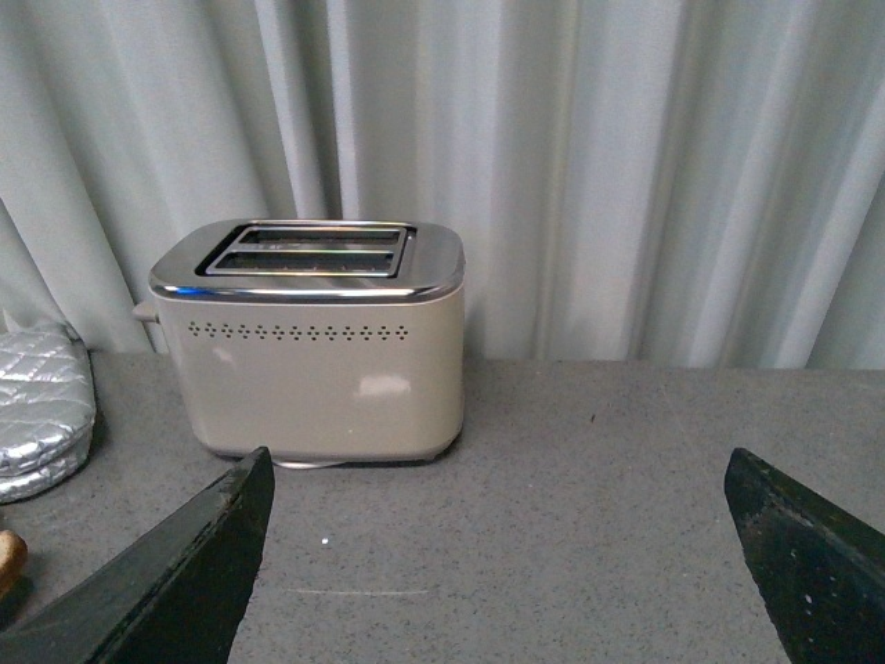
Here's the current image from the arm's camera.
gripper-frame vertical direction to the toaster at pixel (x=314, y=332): Down
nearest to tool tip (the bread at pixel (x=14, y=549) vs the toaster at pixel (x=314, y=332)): The toaster
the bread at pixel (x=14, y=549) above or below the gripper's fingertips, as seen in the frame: Below
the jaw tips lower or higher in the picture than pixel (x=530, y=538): Higher
